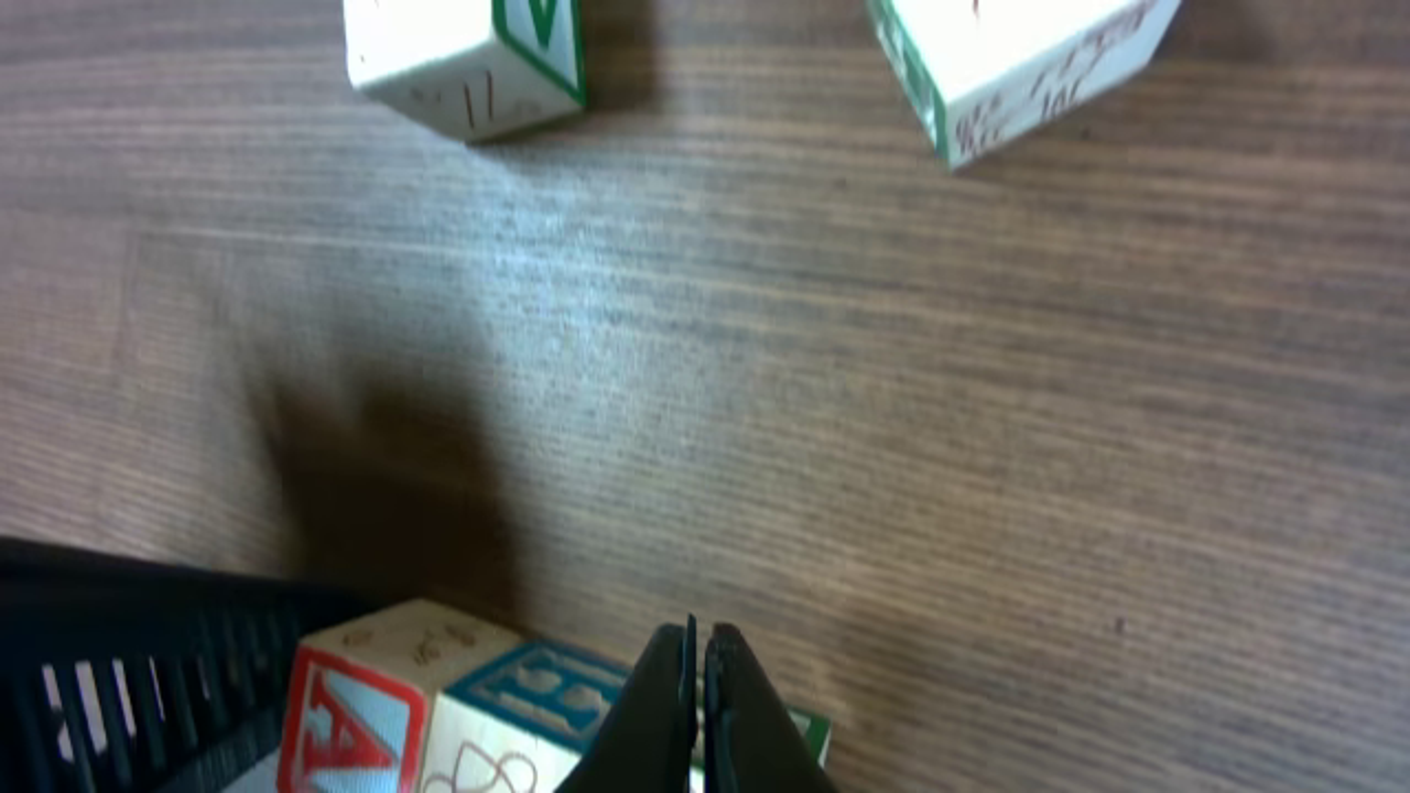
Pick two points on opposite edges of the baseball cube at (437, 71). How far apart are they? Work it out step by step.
True span ~ 4.1 cm
Endpoints: (349, 71), (582, 71)
Span in pixels = 582 - 349 = 233 px
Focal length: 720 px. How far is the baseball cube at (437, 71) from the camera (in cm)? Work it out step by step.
Depth = focal length * true span / span in pixels = 720 * 4.1 / 233 = 12.7 cm
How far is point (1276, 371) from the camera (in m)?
0.101
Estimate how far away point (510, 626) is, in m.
0.145
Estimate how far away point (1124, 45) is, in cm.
9.4
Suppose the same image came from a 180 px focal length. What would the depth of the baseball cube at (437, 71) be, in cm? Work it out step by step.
Depth = focal length * true span / span in pixels = 180 * 4.1 / 233 = 3.2 cm
